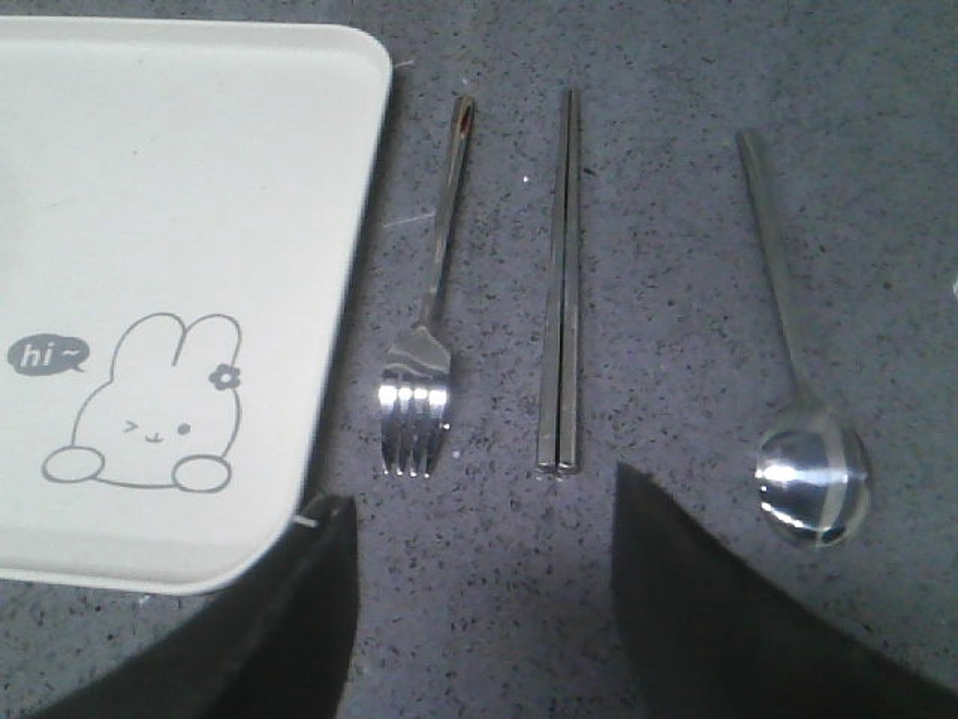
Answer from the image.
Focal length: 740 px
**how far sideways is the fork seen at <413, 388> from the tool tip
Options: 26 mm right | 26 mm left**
26 mm left

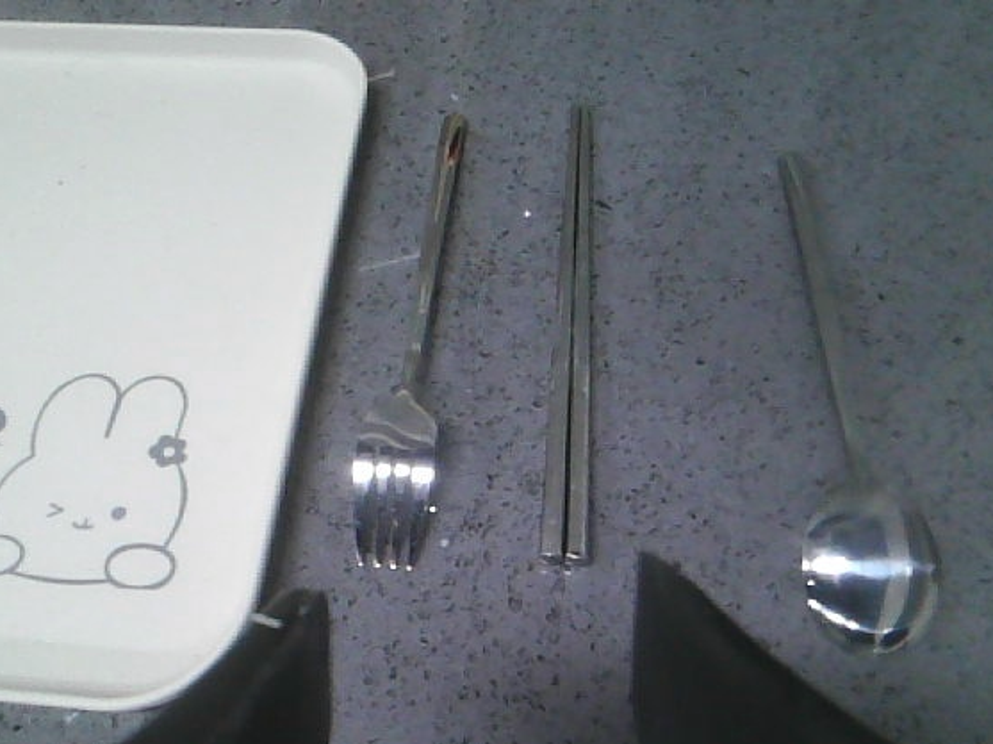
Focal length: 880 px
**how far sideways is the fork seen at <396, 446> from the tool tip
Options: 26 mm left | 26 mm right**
26 mm left

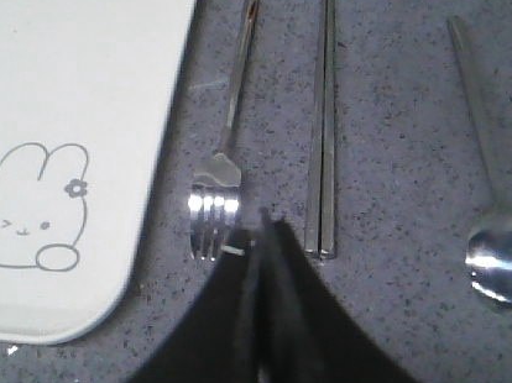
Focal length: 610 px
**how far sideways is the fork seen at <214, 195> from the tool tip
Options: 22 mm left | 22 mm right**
22 mm left

